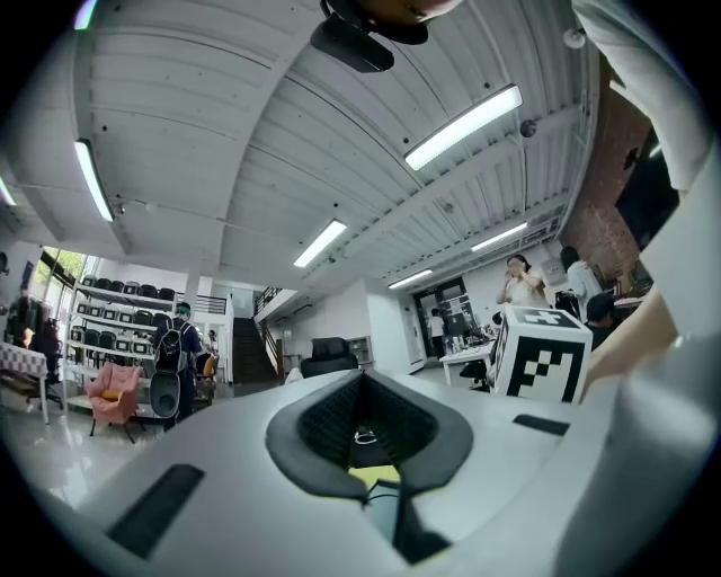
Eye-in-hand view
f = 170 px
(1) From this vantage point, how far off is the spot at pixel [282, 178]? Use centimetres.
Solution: about 156.8 cm
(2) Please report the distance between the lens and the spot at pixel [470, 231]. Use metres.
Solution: about 2.971 m
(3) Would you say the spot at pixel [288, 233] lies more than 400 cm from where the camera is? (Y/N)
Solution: N
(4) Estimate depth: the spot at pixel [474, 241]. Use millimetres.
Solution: about 3103 mm
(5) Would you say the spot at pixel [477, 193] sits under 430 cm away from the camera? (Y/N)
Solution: Y
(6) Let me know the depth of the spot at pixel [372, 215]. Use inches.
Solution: about 92.7 in
